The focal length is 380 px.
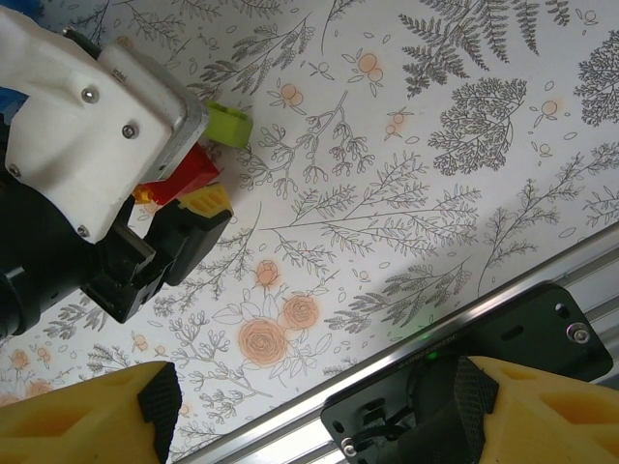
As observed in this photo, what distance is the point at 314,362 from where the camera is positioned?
0.293 metres

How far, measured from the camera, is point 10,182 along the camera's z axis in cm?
15.4

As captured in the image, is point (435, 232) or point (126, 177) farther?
point (435, 232)

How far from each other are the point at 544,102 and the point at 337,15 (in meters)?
0.148

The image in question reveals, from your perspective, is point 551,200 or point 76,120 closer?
point 76,120

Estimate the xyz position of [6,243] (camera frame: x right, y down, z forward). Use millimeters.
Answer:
(-116, 4, 141)

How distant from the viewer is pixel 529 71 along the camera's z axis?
0.790 ft

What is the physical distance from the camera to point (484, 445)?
0.080 metres

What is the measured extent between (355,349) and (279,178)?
0.463 feet

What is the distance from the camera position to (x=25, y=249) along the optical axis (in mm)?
146

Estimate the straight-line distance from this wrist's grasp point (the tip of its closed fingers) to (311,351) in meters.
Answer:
0.207

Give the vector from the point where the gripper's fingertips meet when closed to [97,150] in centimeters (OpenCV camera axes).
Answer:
(-8.5, -6.7, 5.2)

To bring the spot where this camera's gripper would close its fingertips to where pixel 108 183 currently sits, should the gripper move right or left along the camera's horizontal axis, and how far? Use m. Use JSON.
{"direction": "left", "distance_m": 0.082}

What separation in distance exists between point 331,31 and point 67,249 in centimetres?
21.1

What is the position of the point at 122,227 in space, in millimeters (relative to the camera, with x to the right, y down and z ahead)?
(-88, -2, 174)

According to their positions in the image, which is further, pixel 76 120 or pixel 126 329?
pixel 126 329

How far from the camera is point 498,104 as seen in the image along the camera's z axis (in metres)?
0.247

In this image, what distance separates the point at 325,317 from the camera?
0.942ft

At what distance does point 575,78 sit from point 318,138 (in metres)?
0.169

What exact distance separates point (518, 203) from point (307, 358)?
7.48 inches

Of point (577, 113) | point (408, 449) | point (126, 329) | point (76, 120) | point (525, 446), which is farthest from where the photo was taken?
point (126, 329)

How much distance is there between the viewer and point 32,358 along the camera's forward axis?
1.112ft

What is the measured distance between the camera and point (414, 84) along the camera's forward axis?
0.254 meters

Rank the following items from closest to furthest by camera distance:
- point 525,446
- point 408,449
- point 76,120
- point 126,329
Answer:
point 525,446, point 76,120, point 408,449, point 126,329

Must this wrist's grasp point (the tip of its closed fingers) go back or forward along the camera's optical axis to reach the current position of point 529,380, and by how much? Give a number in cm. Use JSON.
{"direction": "back", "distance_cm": 1.8}

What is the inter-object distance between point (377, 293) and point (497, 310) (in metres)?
0.084

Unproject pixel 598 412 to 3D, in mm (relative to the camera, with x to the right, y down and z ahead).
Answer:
(52, 33, 68)
